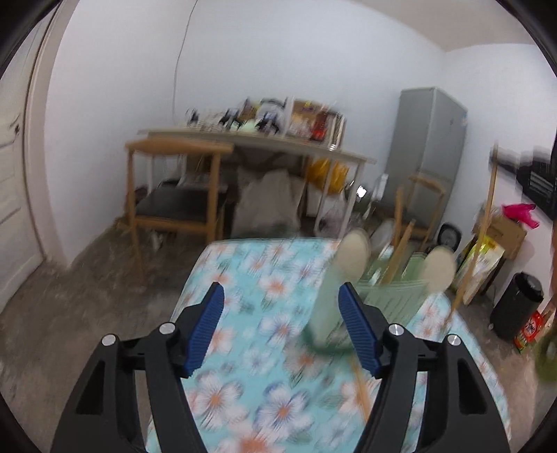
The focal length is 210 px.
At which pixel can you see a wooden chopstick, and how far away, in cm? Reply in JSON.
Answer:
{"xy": [361, 390], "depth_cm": 21.4}

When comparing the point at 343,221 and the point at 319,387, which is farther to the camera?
the point at 343,221

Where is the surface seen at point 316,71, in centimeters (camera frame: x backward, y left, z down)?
(-172.4, -38.9, -168.6)

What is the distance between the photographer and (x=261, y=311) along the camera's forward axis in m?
0.327

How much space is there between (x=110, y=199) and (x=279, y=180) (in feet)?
4.331

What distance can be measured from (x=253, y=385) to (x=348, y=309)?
0.636 feet

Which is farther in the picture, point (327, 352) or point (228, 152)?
point (228, 152)

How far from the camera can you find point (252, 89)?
180.4 centimetres

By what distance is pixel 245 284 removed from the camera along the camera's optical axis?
372 millimetres

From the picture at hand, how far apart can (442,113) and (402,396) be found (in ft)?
7.649

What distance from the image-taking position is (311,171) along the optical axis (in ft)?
5.970

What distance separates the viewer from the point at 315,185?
73.11 inches

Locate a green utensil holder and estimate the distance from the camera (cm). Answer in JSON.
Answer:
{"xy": [393, 299], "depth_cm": 23.0}

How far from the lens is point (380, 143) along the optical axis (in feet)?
6.833

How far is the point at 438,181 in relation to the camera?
65.84 inches

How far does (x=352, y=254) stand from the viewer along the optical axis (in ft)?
0.710

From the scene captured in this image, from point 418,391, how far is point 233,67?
100.23 inches

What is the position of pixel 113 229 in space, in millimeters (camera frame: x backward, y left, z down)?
(-1248, 1234, -38)

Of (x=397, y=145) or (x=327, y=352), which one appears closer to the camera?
(x=327, y=352)

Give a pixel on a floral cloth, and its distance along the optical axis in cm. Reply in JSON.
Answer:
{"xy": [243, 366], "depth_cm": 23.4}
